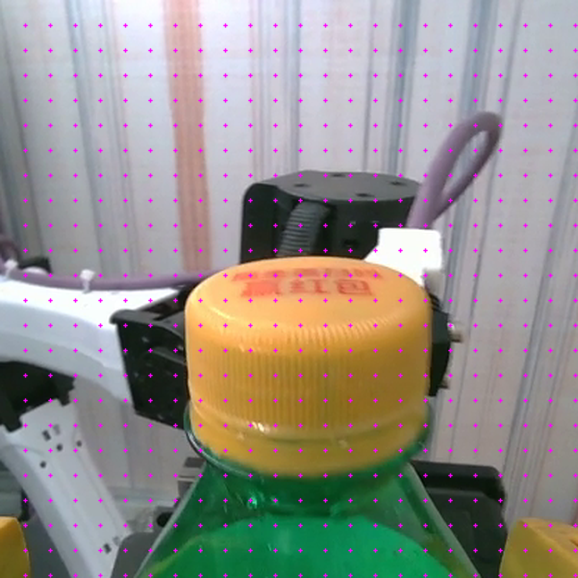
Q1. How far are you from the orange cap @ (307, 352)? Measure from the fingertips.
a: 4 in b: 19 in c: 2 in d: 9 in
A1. c

